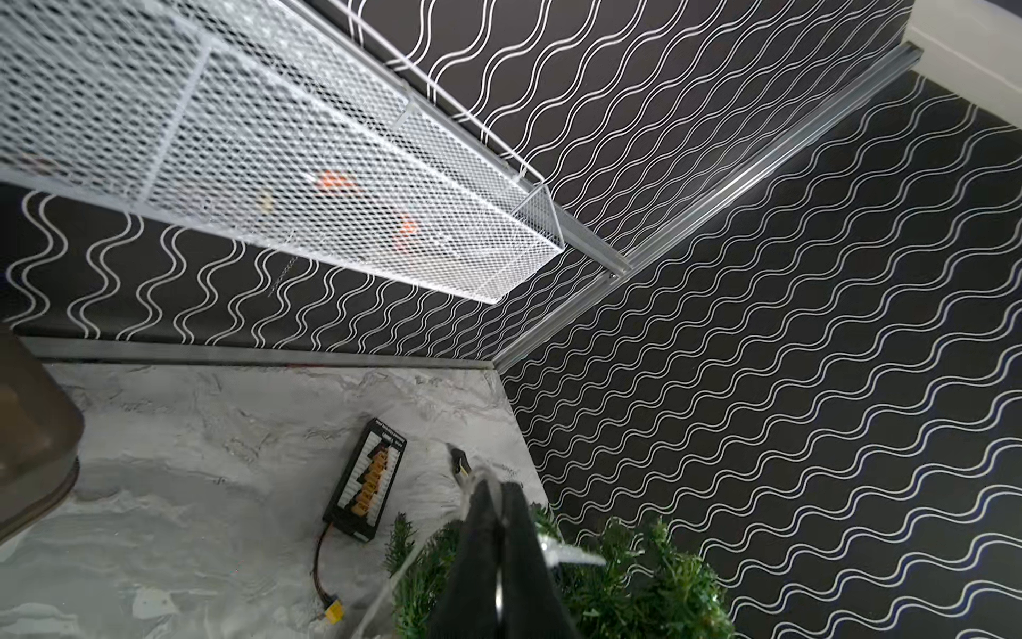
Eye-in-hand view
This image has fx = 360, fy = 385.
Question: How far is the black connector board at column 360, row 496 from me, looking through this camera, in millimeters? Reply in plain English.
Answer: Roughly 475 mm.

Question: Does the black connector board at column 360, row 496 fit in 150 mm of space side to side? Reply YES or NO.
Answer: YES

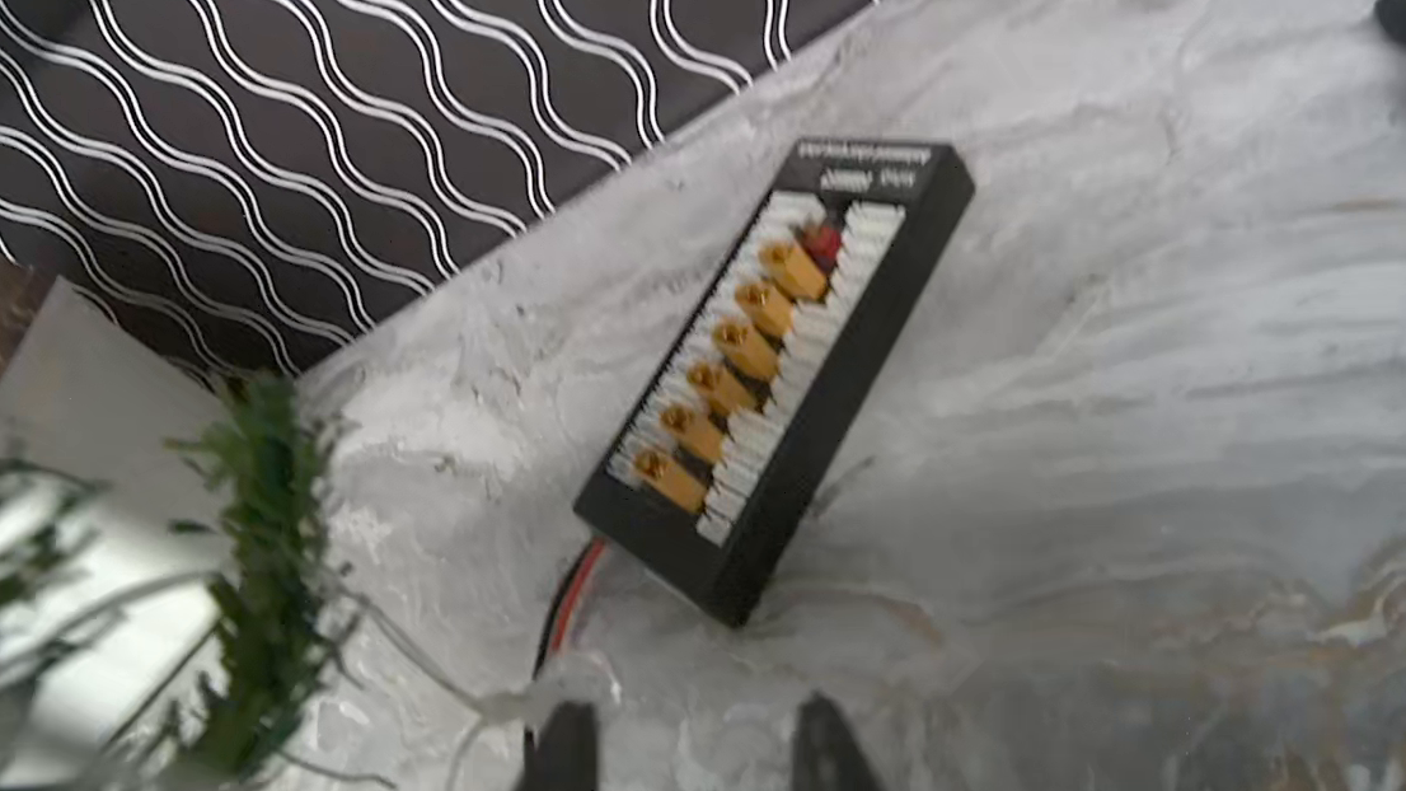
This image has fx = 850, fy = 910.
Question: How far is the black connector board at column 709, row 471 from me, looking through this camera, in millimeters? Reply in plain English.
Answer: Roughly 244 mm.

